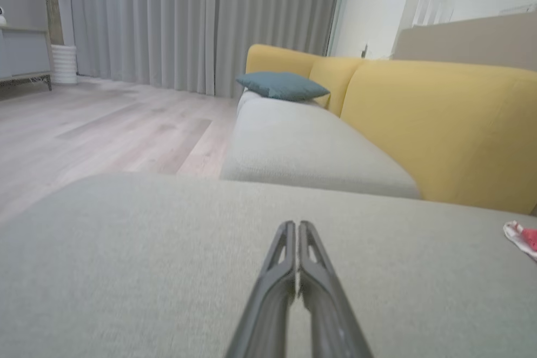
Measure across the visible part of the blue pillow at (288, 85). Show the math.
Actual size ≈ 63.6 cm
Edge pixels: (237, 78), (329, 92)
Apparent size = √((329 - 237)² + (92 - 78)²) = 93 px
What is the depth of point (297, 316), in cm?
23.7
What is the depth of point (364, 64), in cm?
150.5
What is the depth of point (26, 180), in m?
1.004
